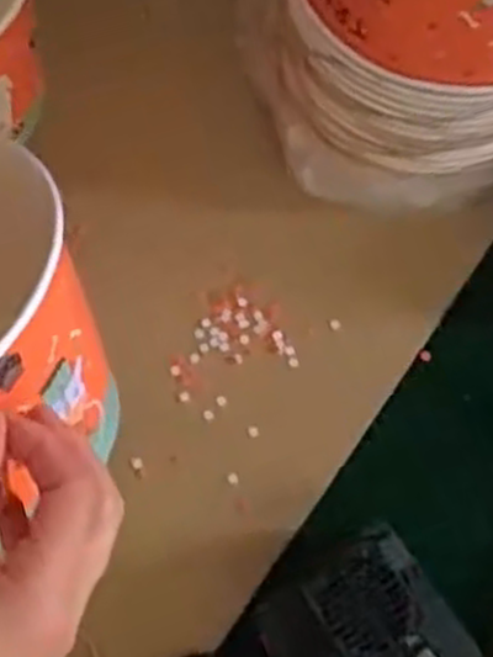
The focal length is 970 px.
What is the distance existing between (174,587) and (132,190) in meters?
0.22

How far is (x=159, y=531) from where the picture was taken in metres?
0.51

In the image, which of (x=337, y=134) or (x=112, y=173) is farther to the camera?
(x=112, y=173)

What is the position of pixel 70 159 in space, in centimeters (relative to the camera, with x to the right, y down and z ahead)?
(-10.8, -10.3, 58.1)

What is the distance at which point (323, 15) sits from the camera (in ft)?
1.52

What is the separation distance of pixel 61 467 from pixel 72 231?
0.794 feet

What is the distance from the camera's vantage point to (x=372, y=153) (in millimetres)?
523

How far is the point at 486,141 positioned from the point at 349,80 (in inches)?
3.15

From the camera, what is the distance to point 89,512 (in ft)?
1.13

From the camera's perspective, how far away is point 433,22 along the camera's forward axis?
1.372 ft

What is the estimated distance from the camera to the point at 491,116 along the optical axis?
476mm

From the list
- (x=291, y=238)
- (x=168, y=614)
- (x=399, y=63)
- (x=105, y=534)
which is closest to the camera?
(x=105, y=534)

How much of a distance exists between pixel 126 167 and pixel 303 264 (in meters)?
0.12

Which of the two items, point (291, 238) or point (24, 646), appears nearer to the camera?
point (24, 646)

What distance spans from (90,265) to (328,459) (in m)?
0.17

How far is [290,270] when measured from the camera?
548 mm

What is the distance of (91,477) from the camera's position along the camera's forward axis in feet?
1.16

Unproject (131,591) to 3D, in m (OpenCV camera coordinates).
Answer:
(-0.058, 0.127, 0.505)

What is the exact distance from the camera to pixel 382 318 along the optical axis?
21.31 inches

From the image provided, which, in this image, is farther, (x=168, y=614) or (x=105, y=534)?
(x=168, y=614)

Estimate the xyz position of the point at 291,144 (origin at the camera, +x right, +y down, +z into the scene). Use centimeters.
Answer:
(2.6, -10.4, 54.2)

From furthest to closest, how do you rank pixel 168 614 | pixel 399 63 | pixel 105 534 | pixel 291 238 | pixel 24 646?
pixel 291 238 > pixel 168 614 > pixel 399 63 > pixel 105 534 > pixel 24 646

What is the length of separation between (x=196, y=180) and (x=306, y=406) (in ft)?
0.48
